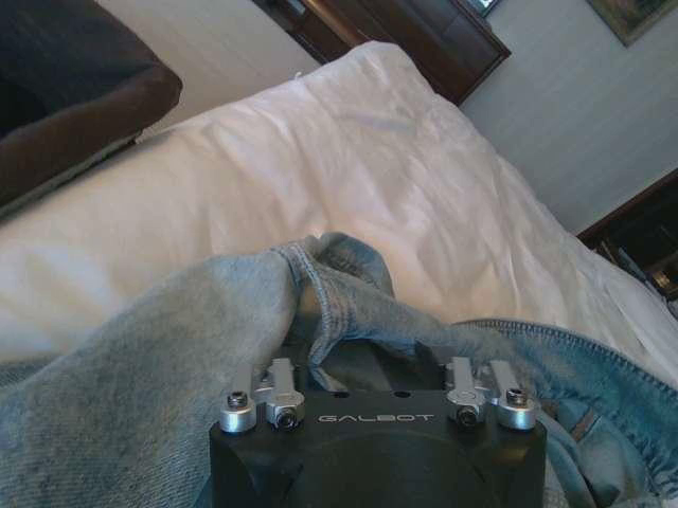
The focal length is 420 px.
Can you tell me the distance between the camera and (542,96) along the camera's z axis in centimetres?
306.1

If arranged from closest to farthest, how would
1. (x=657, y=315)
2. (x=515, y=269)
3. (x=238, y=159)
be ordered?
(x=238, y=159) → (x=515, y=269) → (x=657, y=315)

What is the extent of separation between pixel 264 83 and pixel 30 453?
98.9cm

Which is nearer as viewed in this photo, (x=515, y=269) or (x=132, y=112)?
(x=132, y=112)

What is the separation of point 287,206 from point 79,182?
17.1 centimetres

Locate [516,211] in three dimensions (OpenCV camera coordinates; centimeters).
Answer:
(44.2, -12.0, 104.6)

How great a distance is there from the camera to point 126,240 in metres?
0.227

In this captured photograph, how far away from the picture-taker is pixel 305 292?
9.17 inches

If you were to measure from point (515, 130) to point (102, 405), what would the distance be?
3.560 m

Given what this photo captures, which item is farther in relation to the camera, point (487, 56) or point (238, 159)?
point (487, 56)

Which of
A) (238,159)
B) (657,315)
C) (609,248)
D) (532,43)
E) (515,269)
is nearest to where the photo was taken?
(238,159)

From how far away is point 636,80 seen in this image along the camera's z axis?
289.3 cm

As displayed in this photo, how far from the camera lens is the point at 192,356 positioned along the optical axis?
17.5 centimetres

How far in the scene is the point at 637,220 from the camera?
3.211 meters

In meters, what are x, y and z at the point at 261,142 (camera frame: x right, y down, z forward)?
(-0.076, -0.113, 0.403)

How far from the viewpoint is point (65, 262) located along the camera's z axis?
197 mm

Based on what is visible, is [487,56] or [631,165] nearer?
[487,56]

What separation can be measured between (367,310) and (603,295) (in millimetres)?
1227

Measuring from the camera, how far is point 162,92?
30.9 cm

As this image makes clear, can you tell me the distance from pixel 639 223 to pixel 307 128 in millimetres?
3606

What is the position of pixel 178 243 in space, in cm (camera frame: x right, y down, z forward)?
(-9.8, -0.9, 25.2)

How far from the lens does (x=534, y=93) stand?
306.4 cm

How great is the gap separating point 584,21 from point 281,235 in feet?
11.007
